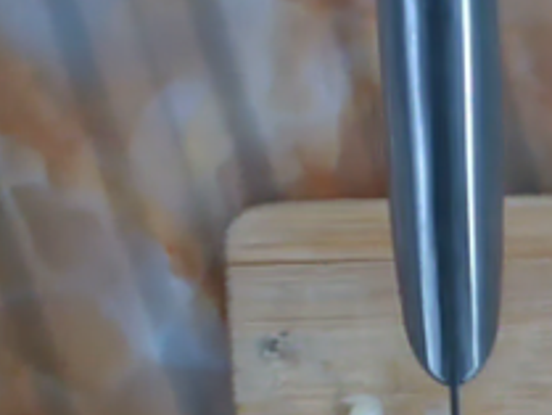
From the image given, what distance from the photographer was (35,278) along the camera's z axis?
0.389 meters

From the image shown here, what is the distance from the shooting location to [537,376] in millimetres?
359

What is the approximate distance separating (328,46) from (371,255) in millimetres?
67

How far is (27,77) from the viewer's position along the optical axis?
0.387 meters

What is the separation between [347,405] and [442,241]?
0.689 feet

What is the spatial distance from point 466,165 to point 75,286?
0.247m

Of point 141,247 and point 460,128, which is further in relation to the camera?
point 141,247

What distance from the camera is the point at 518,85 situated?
0.374 meters

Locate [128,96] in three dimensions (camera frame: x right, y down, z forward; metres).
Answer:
(-0.044, -0.034, 0.385)

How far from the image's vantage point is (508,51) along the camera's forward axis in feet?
1.227

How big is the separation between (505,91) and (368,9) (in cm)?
5.0

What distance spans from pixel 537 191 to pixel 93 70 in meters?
0.142

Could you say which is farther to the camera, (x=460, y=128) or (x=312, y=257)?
(x=312, y=257)

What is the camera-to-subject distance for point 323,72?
37.9cm

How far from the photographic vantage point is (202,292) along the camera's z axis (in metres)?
0.385

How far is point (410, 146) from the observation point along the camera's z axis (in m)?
0.160

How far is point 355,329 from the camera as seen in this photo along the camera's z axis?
364 millimetres

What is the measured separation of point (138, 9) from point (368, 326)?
119mm

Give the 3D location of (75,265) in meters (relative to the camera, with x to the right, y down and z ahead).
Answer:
(-0.062, 0.019, 0.388)

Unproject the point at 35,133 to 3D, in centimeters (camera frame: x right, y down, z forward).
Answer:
(-7.2, -2.2, 38.7)
